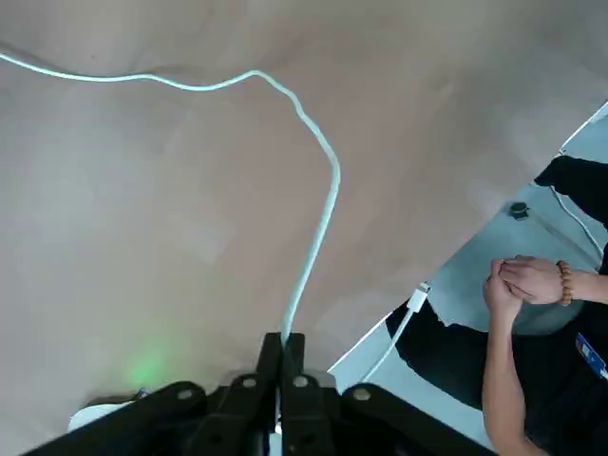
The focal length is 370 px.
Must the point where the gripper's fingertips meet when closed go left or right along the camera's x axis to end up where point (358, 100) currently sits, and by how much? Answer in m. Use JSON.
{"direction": "right", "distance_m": 0.063}

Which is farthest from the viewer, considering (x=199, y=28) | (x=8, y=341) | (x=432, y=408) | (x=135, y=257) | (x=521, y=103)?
(x=432, y=408)

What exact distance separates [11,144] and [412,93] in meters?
0.427

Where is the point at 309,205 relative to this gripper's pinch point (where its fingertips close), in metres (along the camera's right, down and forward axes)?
(0.012, -0.083, 0.272)

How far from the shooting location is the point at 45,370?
0.537 m

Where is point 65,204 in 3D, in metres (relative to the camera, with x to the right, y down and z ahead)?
(-0.278, -0.033, 0.423)

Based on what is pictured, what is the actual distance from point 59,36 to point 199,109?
0.467ft

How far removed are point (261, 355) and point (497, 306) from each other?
2.726 ft

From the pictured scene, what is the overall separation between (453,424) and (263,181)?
168.2 centimetres

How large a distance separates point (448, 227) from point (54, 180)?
458 millimetres

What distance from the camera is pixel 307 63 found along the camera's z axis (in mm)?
361

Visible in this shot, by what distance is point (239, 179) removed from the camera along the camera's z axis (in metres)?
0.412

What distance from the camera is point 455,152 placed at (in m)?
0.403

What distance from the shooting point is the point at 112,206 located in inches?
16.72

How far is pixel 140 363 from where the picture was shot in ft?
1.752

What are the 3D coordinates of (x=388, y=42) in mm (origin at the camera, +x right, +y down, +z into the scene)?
(80, -185, 354)

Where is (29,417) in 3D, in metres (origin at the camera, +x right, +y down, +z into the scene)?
(-0.436, 0.292, 0.579)

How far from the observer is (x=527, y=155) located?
40.5 centimetres

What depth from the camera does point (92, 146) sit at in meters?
0.394

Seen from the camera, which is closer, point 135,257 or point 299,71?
point 299,71

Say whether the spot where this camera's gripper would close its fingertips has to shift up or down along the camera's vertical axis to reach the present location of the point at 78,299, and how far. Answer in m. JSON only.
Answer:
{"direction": "down", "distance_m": 0.037}

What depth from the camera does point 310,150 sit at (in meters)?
0.399

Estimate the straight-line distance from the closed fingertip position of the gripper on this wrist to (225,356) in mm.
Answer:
410

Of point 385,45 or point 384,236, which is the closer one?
point 385,45

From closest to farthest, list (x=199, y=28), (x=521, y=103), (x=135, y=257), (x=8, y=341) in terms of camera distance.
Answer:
1. (x=199, y=28)
2. (x=521, y=103)
3. (x=135, y=257)
4. (x=8, y=341)

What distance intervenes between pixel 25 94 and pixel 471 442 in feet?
1.542
